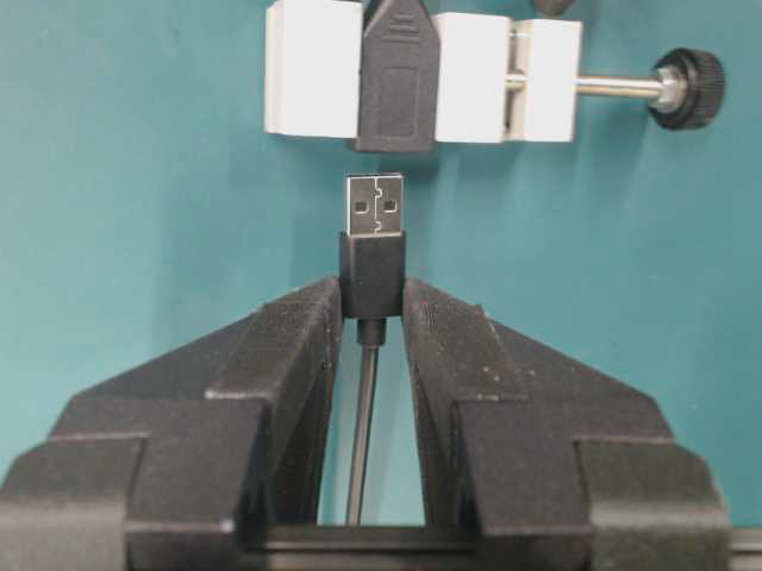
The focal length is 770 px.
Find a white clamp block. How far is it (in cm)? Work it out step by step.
Position in the image: (458, 124)
Edges: (439, 77), (504, 77)
Size in pixels = 504 - 439 = 65 px
True size: about 1.3 cm
Distance = focal length * true size / size in pixels = 770 * 1.3 / 65 = 15.4 cm
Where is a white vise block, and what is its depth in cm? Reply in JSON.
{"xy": [545, 94], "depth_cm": 15.0}
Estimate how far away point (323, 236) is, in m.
0.167
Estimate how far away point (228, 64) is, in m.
0.153
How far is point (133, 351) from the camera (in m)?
0.165
